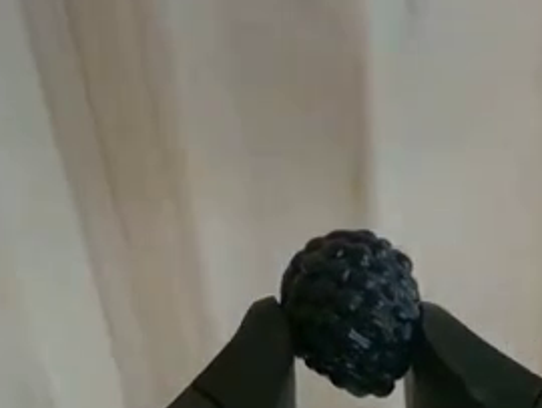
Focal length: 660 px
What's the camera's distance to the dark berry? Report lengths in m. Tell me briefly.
The range from the camera to the dark berry is 0.094 metres.
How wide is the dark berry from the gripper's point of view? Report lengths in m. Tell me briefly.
To grasp the dark berry, the gripper must open about 0.020 metres.
